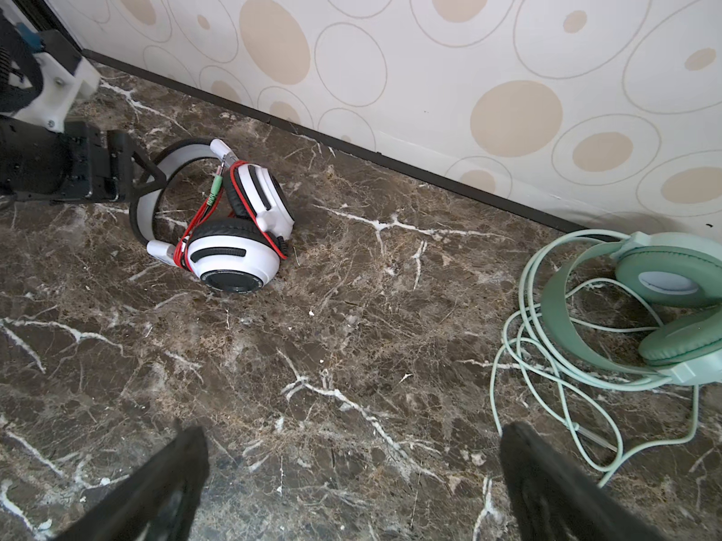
[request] In the actual world, the mint green headphones at <691, 327> is how far from the back wall at <438, 93> (inches)? Round it. Digits only.
[reply] 15
[request] In the actual world, the spot at pixel <684, 410> is how far from the spot at pixel <75, 135> (inches)? Round it. Digits only.
[reply] 28
[request] In the actual world, the spot at pixel <422, 373> is how far from the spot at pixel <43, 107> (inches)? Round it. Digits only.
[reply] 18
